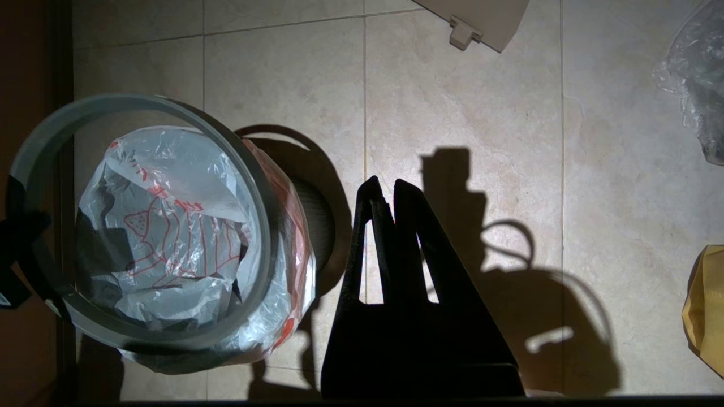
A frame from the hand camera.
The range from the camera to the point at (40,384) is 29.6 inches.
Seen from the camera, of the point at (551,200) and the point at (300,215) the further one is the point at (551,200).
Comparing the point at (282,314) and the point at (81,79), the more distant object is the point at (81,79).
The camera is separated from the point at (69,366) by 31.4 inches.
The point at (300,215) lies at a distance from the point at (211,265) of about 5.2 inches.
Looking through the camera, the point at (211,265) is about 17.0 inches away.
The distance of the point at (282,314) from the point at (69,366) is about 29.3 inches.
